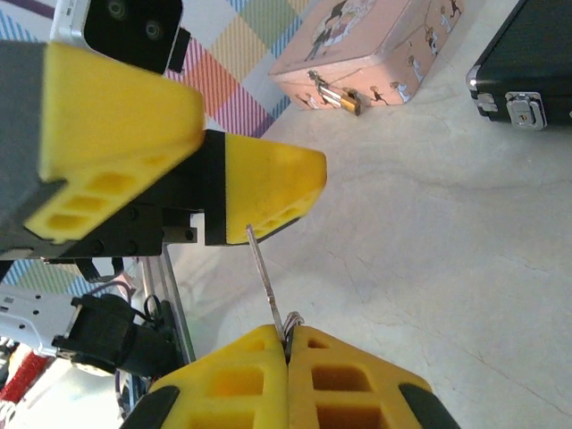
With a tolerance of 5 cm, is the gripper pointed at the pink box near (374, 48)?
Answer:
no
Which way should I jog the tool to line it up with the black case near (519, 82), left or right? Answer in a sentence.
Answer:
For alignment with the black case near (519, 82), the direction of travel is right.
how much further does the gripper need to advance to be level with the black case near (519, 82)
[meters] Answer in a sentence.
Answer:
Counting only the direction the gripper points, the black case near (519, 82) is ahead of the jaw tips by 0.234 m.
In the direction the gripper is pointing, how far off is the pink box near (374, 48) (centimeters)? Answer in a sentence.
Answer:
In the pointing direction, the distance still to close between the jaws and the pink box near (374, 48) is 39.0 cm.
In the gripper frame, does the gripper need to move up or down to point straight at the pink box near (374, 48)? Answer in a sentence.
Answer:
To aim directly at the pink box near (374, 48), the end effector must shift, in its own frame, up.
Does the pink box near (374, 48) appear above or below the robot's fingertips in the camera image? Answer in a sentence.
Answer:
The pink box near (374, 48) appears above the robot's fingertips in the camera image.
